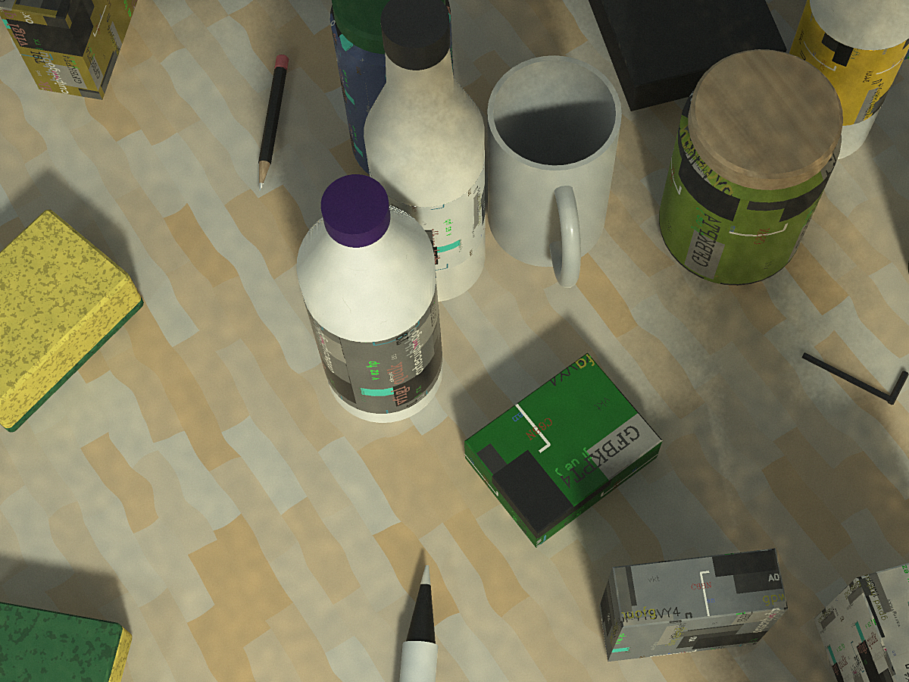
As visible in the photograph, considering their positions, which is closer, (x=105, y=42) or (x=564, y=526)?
(x=564, y=526)

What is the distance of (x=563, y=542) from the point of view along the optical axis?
0.758 m

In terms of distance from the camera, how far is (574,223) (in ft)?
2.387

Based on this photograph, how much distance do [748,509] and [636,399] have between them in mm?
86

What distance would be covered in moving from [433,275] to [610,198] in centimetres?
20.0

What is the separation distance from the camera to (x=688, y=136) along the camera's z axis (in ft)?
2.393

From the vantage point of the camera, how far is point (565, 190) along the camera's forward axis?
28.82 inches

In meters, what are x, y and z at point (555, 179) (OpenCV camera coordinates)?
(0.052, -0.083, 0.728)

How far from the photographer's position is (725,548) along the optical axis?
29.74 inches

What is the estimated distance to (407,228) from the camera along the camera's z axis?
0.659 m

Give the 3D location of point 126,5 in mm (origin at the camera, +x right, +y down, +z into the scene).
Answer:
(-205, -210, 885)

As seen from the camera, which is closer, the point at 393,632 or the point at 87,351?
the point at 393,632

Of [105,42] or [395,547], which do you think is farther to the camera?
[105,42]

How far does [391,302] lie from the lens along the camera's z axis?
657 mm

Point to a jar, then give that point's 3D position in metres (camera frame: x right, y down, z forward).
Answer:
(749,166), at (0.147, -0.087, 0.703)

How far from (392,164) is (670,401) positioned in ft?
0.718

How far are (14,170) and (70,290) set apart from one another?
0.390 feet

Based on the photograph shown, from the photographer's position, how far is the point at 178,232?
837 mm
